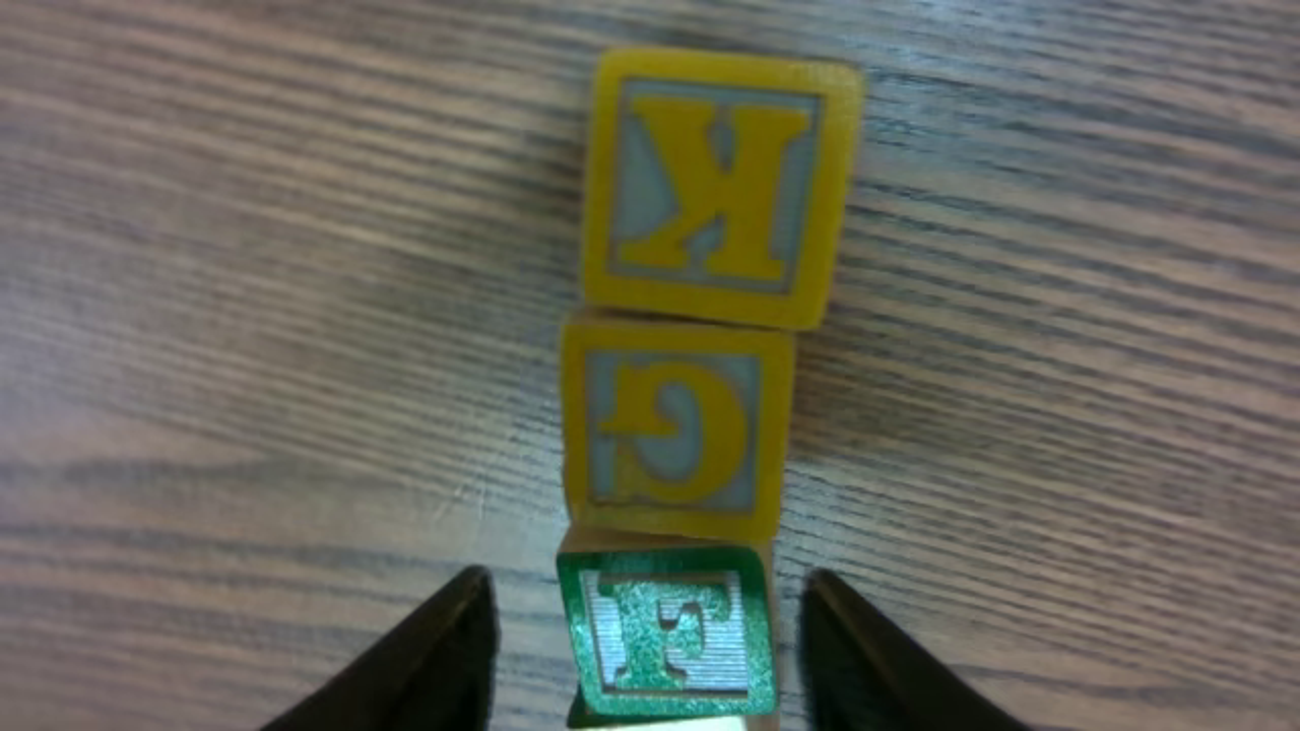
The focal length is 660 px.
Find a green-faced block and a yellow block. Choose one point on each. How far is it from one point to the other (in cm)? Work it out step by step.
Green-faced block: at (665, 602), depth ~ 9.2 cm
Yellow block: at (724, 128), depth ~ 7.4 cm
Difference in the image plane ~ 6.0 cm
Depth difference = 9.2 - 7.4 = 1.8 cm
Total distance = sqrt(difference in the image plane**2 + depth difference**2) = sqrt(6.0**2 + 1.8**2) = 6.3 cm
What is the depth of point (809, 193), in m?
0.075
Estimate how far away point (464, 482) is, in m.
0.129
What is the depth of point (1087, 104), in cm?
9.3
